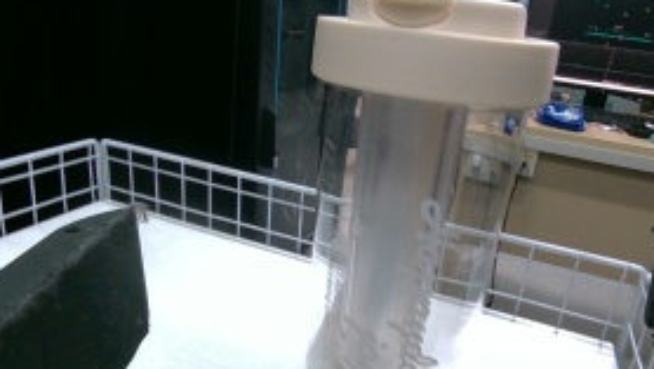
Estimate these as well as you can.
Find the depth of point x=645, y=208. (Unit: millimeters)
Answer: Around 1393mm.
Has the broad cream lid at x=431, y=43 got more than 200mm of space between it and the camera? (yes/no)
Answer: No.
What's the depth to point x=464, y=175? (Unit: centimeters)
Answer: Around 16.4cm.
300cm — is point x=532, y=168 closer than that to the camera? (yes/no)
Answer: Yes.
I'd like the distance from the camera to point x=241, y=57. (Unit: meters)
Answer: Around 1.387m.
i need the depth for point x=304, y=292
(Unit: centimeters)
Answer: Around 31.7cm.
